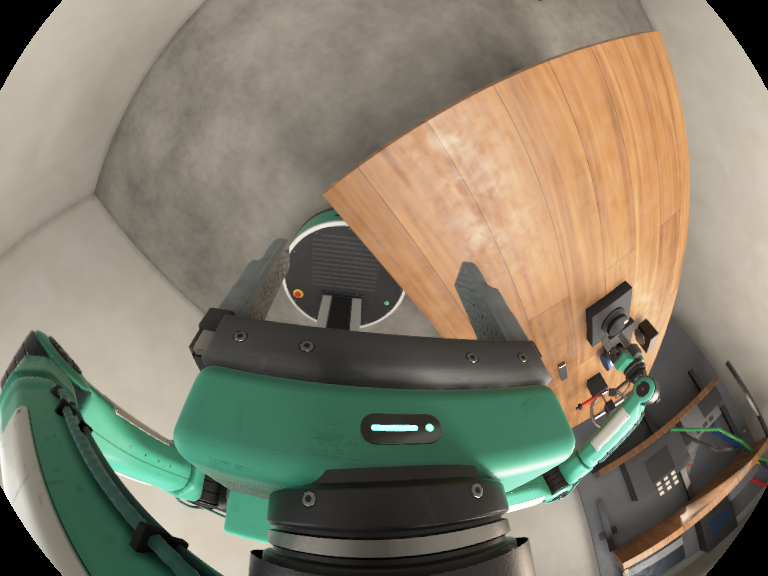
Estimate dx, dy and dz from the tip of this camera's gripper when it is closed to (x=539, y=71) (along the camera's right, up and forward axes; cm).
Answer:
(28.2, 37.0, 12.5)

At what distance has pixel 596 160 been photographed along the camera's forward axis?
14.84 inches

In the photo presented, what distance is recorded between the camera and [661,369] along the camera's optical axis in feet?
4.933

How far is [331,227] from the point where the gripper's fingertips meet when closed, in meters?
0.882

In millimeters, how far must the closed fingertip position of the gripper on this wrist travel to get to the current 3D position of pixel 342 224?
872

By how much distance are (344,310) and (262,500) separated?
2.725 feet

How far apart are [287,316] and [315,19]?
1675mm

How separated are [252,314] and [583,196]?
0.627 metres

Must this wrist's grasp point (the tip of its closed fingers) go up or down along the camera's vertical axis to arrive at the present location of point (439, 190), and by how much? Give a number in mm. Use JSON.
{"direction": "up", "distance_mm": 156}

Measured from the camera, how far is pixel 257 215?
47.45 inches

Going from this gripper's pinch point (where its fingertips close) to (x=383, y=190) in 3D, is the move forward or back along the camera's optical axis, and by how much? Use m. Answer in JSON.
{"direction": "forward", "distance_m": 0.264}

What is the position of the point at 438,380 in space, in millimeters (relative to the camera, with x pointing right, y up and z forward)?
(15, -26, 68)

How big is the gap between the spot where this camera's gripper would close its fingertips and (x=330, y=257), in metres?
0.939

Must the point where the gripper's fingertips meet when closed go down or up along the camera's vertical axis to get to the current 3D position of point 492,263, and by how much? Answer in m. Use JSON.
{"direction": "up", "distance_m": 0.036}

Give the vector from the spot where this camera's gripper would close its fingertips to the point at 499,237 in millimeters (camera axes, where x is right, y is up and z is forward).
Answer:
(239, 86, 322)

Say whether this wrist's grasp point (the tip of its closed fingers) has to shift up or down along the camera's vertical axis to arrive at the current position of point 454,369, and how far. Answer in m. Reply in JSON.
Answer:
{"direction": "down", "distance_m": 0.040}

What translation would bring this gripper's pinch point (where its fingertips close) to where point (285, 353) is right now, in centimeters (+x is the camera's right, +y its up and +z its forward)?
(-2.2, -3.4, -9.7)

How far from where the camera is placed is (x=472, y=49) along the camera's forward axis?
0.769 m

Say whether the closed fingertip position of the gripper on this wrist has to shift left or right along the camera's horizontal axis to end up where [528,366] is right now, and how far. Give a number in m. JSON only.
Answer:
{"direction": "right", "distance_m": 0.054}

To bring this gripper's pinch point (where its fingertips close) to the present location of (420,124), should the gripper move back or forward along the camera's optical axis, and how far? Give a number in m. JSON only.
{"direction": "forward", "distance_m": 0.200}
